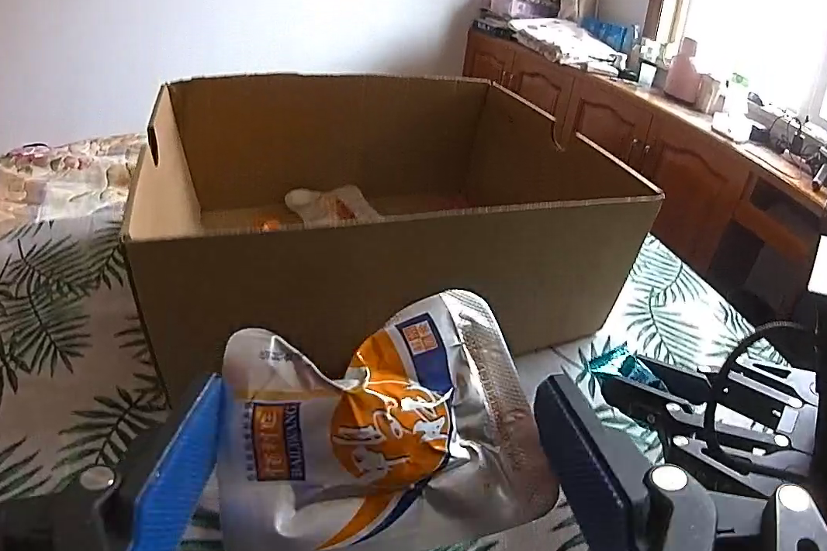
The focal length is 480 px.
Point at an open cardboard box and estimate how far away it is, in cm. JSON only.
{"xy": [390, 275], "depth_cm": 21.9}
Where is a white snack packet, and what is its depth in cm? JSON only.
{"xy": [328, 203], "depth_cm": 41.1}
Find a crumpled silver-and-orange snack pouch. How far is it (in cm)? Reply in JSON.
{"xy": [367, 438], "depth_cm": 10.1}
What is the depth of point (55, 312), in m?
0.283
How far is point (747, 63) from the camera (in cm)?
131.7
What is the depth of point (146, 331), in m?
0.193
